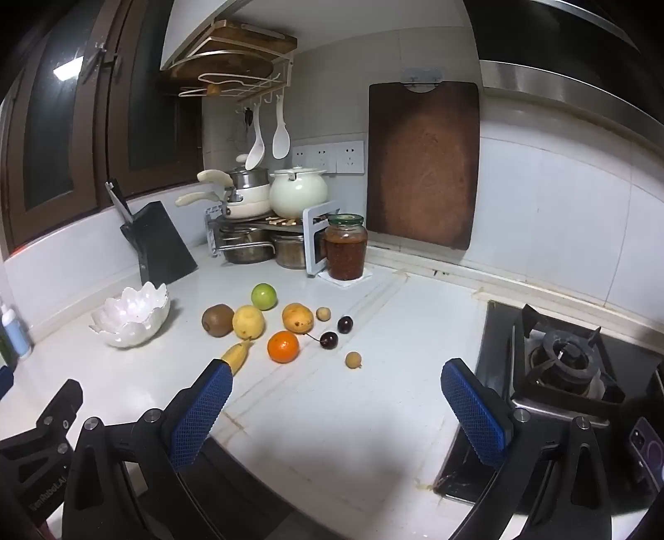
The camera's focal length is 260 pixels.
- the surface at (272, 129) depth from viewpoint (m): 0.62
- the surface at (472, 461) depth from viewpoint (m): 0.20
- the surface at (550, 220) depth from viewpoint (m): 0.40
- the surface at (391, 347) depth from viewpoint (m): 0.39
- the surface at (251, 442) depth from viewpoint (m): 0.24
